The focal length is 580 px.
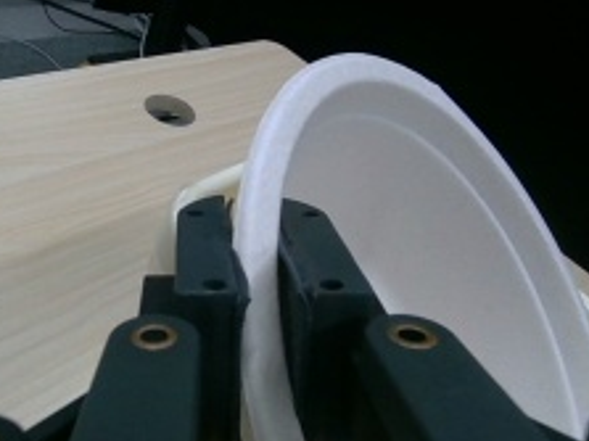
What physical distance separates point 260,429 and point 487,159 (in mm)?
145

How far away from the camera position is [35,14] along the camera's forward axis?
67.49 inches

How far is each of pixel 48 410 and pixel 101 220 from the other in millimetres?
145

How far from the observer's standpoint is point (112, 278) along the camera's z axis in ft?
1.164

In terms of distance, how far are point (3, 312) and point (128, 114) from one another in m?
0.232

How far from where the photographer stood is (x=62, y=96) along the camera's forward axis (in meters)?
0.468

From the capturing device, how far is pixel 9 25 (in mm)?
1608

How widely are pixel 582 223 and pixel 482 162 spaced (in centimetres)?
95.1

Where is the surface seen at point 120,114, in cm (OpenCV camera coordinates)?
(-15.1, -9.2, 48.0)

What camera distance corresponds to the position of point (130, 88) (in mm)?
518

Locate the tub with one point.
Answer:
[204,191]

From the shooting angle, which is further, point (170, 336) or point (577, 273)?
point (577, 273)

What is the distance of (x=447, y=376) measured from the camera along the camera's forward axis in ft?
0.219

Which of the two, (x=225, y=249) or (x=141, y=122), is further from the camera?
(x=141, y=122)

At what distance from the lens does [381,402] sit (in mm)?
68

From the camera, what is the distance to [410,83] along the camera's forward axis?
0.187m

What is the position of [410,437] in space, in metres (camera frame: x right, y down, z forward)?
(0.011, 0.022, 0.061)

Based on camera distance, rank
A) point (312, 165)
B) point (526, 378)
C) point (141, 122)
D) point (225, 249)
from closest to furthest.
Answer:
point (225, 249), point (312, 165), point (526, 378), point (141, 122)
